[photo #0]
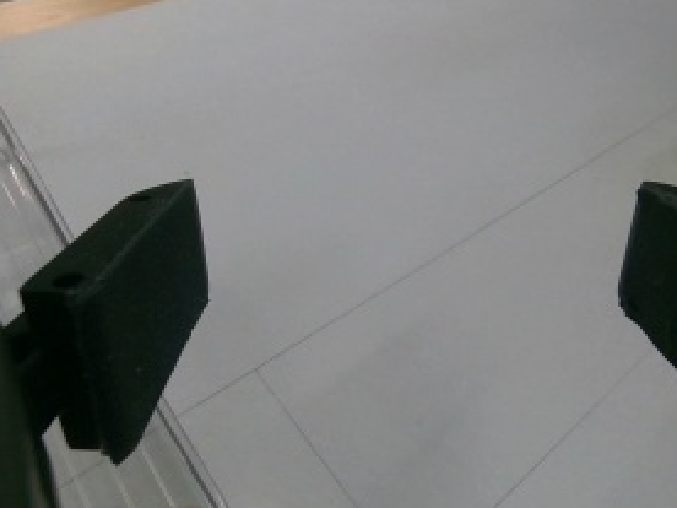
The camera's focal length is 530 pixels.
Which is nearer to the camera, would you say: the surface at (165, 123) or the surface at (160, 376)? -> The surface at (160, 376).
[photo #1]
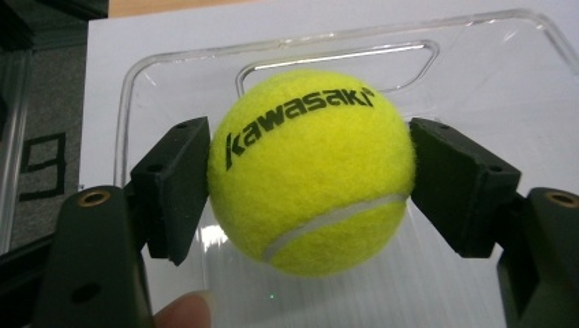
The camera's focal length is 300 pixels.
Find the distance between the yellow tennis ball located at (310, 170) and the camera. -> 0.064 m.
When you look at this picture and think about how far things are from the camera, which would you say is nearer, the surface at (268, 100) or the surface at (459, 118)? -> The surface at (268, 100).
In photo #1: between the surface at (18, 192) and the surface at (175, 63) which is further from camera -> The surface at (18, 192).
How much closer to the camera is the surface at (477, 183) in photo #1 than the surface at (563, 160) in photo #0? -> 0.226 m.
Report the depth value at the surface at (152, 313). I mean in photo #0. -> 0.085 m.
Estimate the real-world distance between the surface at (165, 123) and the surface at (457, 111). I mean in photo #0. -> 0.170 m.
